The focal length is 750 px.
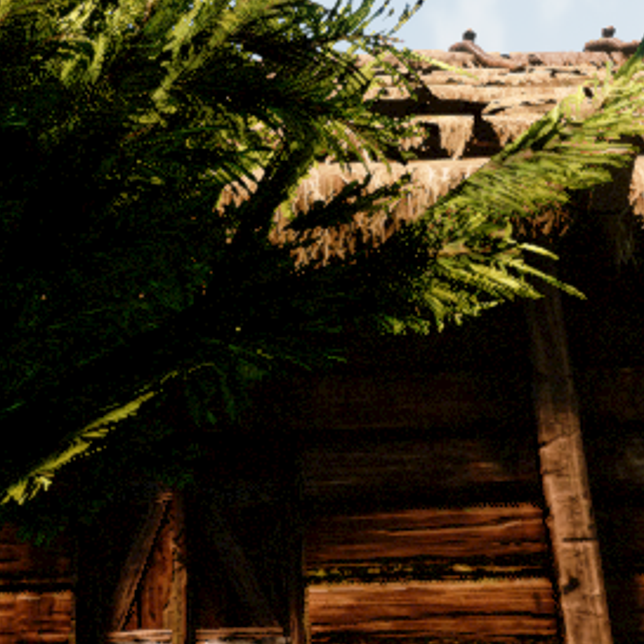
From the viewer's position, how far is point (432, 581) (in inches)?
145

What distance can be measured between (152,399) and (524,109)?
15.7 feet

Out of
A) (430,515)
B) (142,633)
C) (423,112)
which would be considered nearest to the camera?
(142,633)

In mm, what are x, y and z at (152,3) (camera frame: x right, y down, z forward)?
(-262, -467, 1204)

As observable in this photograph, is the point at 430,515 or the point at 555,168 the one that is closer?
the point at 555,168

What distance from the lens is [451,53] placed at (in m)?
9.51

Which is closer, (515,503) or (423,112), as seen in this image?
(515,503)

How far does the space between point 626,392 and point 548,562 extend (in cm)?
101

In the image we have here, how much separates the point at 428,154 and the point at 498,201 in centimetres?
351

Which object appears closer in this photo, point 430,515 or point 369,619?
point 369,619

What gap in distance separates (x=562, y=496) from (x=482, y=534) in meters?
0.43

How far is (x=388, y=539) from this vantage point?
3.72 meters

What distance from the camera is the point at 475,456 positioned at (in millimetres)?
3936

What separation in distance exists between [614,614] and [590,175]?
9.82 ft

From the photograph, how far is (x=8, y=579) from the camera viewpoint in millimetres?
3440

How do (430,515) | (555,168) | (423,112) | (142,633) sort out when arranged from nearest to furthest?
1. (555,168)
2. (142,633)
3. (430,515)
4. (423,112)

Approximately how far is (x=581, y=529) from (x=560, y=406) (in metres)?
0.63

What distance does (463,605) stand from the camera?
362cm

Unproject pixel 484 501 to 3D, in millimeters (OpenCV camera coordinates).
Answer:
(820, 938, 3858)

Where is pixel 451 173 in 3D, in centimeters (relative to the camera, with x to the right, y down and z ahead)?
(64, -72, 415)

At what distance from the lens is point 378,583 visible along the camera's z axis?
3.64 metres

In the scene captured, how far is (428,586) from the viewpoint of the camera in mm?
3647

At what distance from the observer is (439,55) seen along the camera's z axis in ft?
30.9
